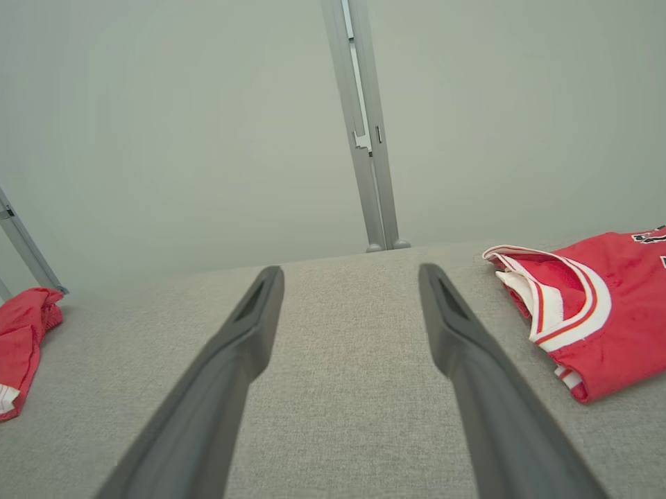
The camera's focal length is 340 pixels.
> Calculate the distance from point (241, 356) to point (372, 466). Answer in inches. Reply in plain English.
The estimated distance from point (372, 466) to point (241, 356) is 7.4 inches.
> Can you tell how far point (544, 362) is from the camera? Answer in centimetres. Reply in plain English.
Looking through the camera, point (544, 362) is about 25.7 centimetres away.
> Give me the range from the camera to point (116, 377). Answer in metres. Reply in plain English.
Point (116, 377) sits 0.348 metres from the camera.
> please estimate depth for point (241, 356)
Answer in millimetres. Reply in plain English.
The distance between the lens and point (241, 356) is 77 millimetres.
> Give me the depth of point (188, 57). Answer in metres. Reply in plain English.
In this image, the depth of point (188, 57) is roughly 0.683 metres.
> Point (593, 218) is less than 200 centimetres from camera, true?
yes
